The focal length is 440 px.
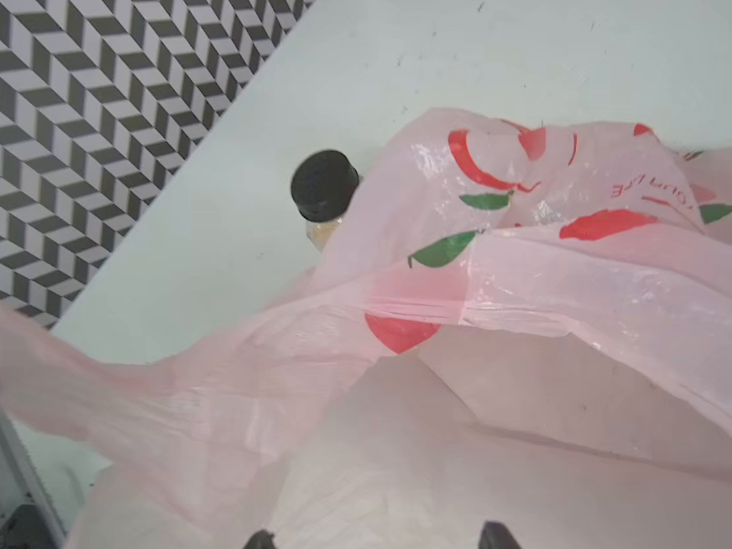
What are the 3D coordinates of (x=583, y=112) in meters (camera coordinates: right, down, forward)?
(0.164, -0.114, 0.352)

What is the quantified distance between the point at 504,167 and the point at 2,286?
52.9cm

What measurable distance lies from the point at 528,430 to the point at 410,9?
41.4 cm

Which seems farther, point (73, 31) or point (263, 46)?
point (263, 46)

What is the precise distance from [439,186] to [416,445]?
14.8cm

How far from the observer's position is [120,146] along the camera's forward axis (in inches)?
19.69

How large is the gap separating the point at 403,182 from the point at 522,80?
0.713 ft

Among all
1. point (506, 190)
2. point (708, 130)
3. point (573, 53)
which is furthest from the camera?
point (573, 53)

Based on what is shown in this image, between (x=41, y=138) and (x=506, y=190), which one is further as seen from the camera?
(x=41, y=138)

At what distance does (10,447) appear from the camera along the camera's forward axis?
39.7 cm

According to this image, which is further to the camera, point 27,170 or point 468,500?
point 27,170

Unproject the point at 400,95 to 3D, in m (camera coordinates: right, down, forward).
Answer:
(0.031, -0.158, 0.426)

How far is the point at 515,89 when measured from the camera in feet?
1.260

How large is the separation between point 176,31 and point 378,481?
1.666 feet

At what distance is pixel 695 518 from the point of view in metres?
0.220

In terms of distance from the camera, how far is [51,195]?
18.30 inches

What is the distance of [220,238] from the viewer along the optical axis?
1.372ft

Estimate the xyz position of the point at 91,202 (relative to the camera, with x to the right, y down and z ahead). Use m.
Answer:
(-0.324, -0.079, 0.496)

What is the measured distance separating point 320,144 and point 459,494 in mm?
312

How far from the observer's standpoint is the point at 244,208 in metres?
0.426

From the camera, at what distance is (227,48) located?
556mm

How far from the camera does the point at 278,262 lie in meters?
0.379

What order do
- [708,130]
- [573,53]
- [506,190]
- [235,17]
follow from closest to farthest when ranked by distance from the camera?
[506,190]
[708,130]
[573,53]
[235,17]
